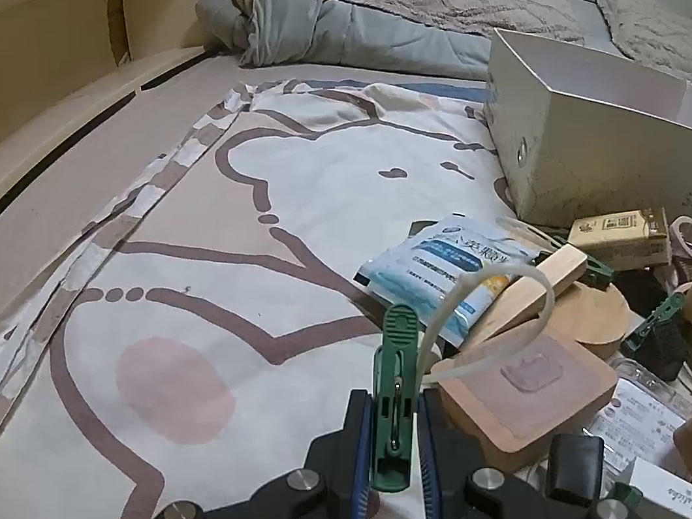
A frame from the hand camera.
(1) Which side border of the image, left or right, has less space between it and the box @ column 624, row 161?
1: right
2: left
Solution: 1
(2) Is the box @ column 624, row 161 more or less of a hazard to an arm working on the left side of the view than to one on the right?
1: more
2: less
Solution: 2
